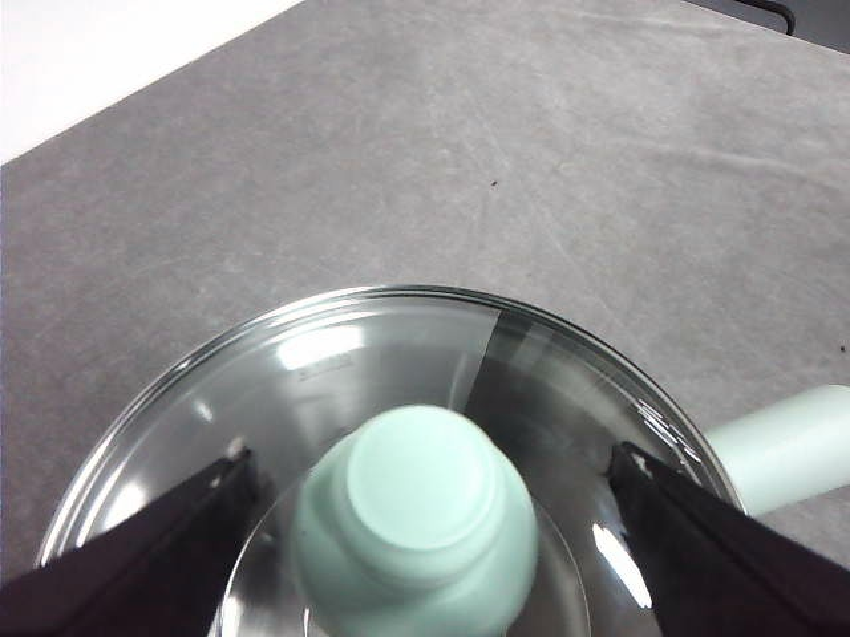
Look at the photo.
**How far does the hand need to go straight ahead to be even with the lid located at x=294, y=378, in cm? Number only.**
5.0

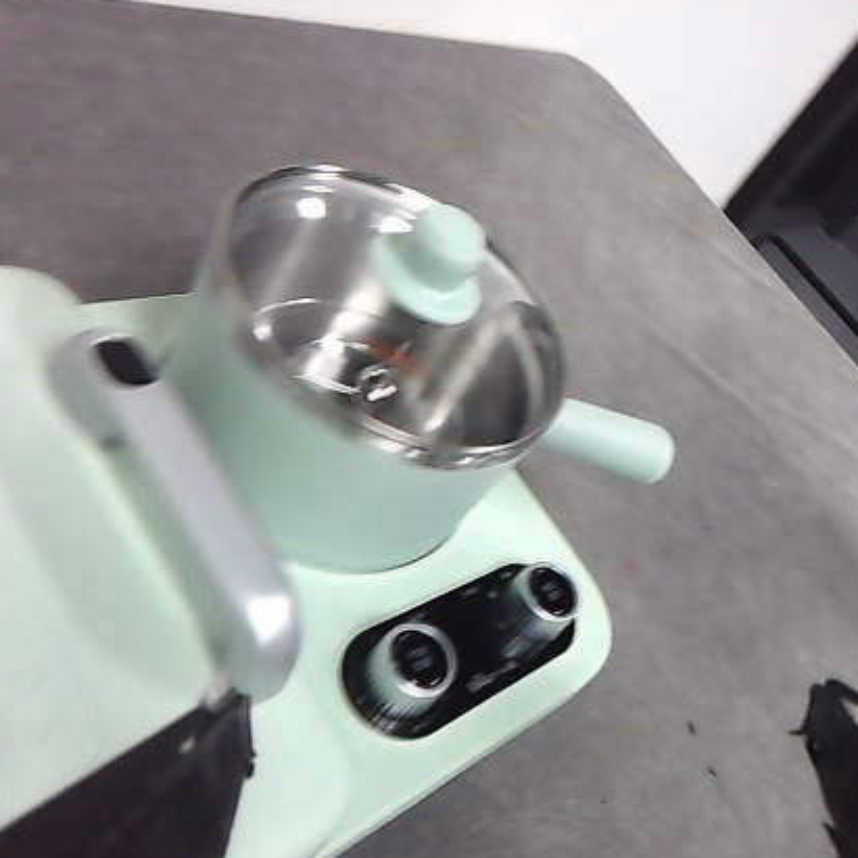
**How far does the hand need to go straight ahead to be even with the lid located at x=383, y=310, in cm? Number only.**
27.7

